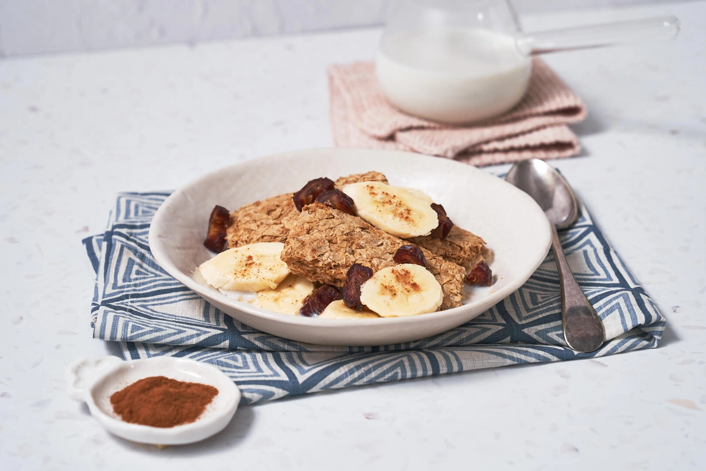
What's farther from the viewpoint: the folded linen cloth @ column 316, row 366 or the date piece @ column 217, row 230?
the date piece
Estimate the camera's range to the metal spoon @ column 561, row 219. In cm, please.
54.4 centimeters
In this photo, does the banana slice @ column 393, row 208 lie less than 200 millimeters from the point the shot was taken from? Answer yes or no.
no
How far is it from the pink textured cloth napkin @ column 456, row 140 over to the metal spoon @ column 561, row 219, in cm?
10.3 centimeters
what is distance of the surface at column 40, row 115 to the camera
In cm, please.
72.2 centimeters
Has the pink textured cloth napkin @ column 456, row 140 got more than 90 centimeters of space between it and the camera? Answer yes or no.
no
